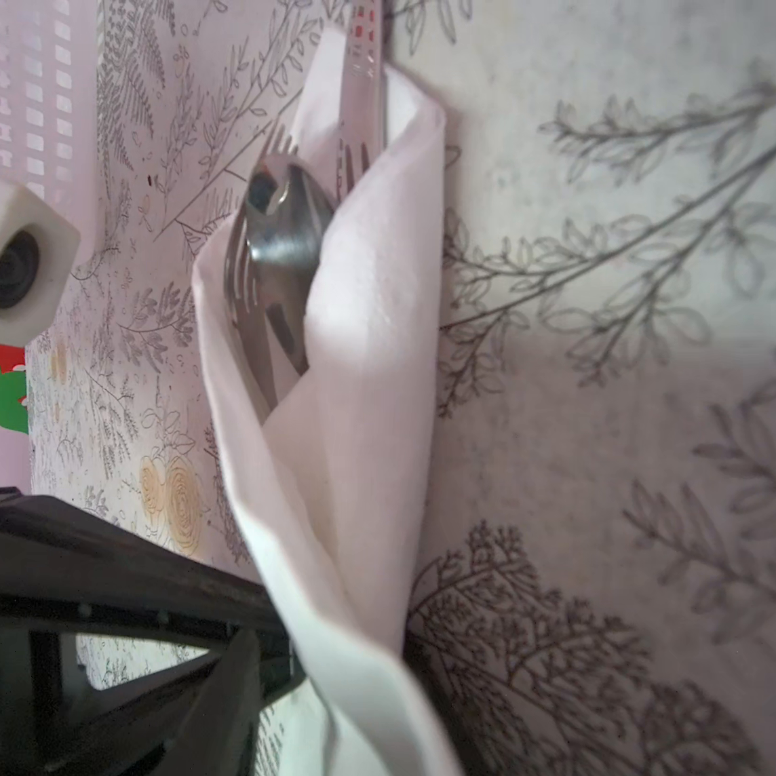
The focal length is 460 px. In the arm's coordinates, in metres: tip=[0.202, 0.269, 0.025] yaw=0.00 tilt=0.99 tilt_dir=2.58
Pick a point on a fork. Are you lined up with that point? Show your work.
Fork: at (239, 289)
Spot straight below the gripper: (370, 633)
Offset right in the image ≈ -0.018 m
Offset up in the image ≈ 0.073 m
Image right, in the arm's axes = (cos(yaw), sin(yaw)) = (cos(0.00), sin(0.00)) = (1.000, 0.000)
Image up, in the arm's axes = (-sin(yaw), cos(yaw)) = (0.000, 1.000)
Move = offset right × image right + offset up × image up = -0.018 × (1.000, 0.000) + 0.073 × (0.000, 1.000) = (-0.018, 0.073) m
New position = tip + move = (0.202, 0.269) + (-0.018, 0.073) = (0.184, 0.342) m
Distance to move = √((-0.018)² + 0.073²) = 0.075 m
Lined up (within 0.02 m)? 0.075 ≥ 0.02, so no
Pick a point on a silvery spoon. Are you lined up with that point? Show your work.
Silvery spoon: at (281, 226)
Spot straight below the gripper: (370, 633)
Offset right in the image ≈ -0.005 m
Offset up in the image ≈ 0.083 m
Image right, in the arm's axes = (cos(yaw), sin(yaw)) = (cos(0.00), sin(0.00)) = (1.000, 0.000)
Image up, in the arm's axes = (-sin(yaw), cos(yaw)) = (0.000, 1.000)
Move = offset right × image right + offset up × image up = -0.005 × (1.000, 0.000) + 0.083 × (0.000, 1.000) = (-0.005, 0.083) m
New position = tip + move = (0.202, 0.269) + (-0.005, 0.083) = (0.197, 0.352) m
Distance to move = √((-0.005)² + 0.083²) = 0.083 m
Lined up (within 0.02 m)? 0.083 ≥ 0.02, so no
